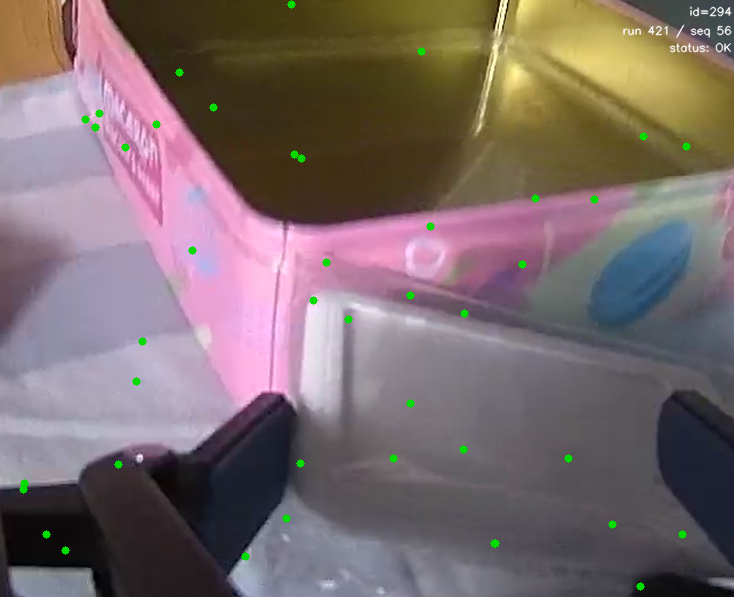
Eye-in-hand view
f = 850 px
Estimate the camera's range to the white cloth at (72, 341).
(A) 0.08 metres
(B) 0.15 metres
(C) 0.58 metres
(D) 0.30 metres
D
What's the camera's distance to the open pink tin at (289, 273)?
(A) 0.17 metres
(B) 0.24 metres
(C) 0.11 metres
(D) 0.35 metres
B
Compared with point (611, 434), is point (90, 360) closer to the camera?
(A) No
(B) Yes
A
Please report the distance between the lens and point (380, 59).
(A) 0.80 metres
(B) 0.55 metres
B
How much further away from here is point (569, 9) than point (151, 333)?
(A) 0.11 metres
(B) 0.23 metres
B
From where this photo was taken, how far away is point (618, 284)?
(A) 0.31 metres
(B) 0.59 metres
A
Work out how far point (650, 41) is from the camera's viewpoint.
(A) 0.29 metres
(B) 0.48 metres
B
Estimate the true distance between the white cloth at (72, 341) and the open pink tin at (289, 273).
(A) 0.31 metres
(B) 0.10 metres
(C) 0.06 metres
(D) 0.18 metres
B
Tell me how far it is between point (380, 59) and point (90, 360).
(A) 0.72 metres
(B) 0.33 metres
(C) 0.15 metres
B
